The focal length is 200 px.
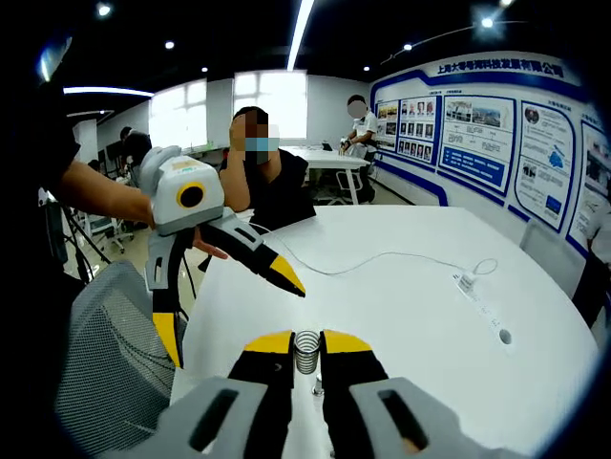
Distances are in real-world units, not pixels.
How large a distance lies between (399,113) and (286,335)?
3916 millimetres

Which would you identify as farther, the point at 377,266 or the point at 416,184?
the point at 416,184

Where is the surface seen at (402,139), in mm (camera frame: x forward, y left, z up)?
(2967, -1639, 1717)

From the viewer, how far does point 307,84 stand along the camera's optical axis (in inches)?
136.64

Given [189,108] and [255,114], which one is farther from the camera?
[189,108]

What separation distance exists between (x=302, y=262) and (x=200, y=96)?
493.5 centimetres

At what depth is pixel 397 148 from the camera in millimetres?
3175

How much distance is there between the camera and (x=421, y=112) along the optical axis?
2282 millimetres

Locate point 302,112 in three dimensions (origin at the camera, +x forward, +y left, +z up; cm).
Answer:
(376.9, 14.3, 269.5)

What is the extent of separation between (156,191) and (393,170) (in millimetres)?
3941

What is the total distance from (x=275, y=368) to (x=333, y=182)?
2561mm

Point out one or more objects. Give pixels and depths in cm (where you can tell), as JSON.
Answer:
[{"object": "grey mesh chair", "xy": [105, 355]}, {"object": "spring", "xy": [305, 353], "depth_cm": 10.5}]

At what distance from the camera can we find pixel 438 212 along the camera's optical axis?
0.78m

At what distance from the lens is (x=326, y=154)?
8.264 feet

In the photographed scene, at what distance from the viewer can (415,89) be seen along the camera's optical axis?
2.22m

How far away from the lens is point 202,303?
0.33 m

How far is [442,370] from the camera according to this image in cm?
20.7

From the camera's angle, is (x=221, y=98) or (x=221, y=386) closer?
(x=221, y=386)
